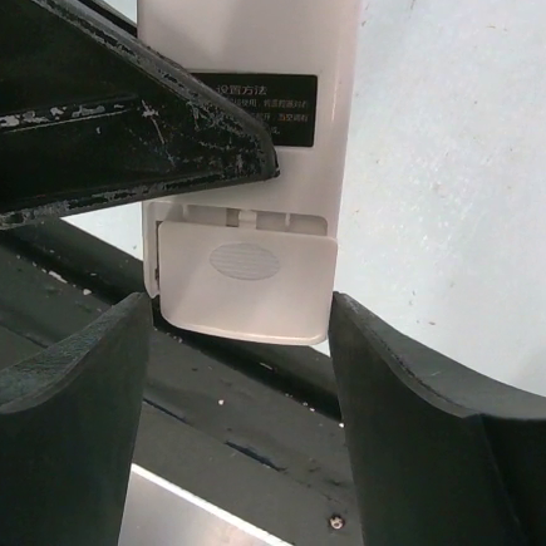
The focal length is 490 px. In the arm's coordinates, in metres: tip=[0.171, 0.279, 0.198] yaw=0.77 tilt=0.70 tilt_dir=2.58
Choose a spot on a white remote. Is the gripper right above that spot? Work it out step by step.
White remote: at (257, 18)
Spot straight below the gripper: (238, 303)
Offset right in the image ≈ 0.009 m
Offset up in the image ≈ 0.076 m
Image right, in the arm's axes = (cos(yaw), sin(yaw)) = (cos(0.77), sin(0.77)) = (0.718, 0.696)
Image up, in the arm's axes = (-sin(yaw), cos(yaw)) = (-0.696, 0.718)
Move = offset right · image right + offset up · image up = 0.009 · (0.718, 0.696) + 0.076 · (-0.696, 0.718) = (-0.046, 0.061) m
New position = tip + move = (0.171, 0.279) + (-0.046, 0.061) = (0.125, 0.340) m
Length of the move = √((-0.046)² + 0.061²) = 0.076 m
Lined up (within 0.02 m)? 0.076 ≥ 0.02, so no
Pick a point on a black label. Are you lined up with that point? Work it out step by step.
Black label: at (280, 101)
Spot straight below the gripper: (238, 303)
Offset right in the image ≈ 0.015 m
Offset up in the image ≈ 0.058 m
Image right, in the arm's axes = (cos(yaw), sin(yaw)) = (cos(0.77), sin(0.77)) = (0.718, 0.696)
Image up, in the arm's axes = (-sin(yaw), cos(yaw)) = (-0.696, 0.718)
Move = offset right · image right + offset up · image up = 0.015 · (0.718, 0.696) + 0.058 · (-0.696, 0.718) = (-0.030, 0.052) m
New position = tip + move = (0.171, 0.279) + (-0.030, 0.052) = (0.141, 0.331) m
Length of the move = √((-0.030)² + 0.052²) = 0.060 m
Lined up (within 0.02 m)? 0.060 ≥ 0.02, so no
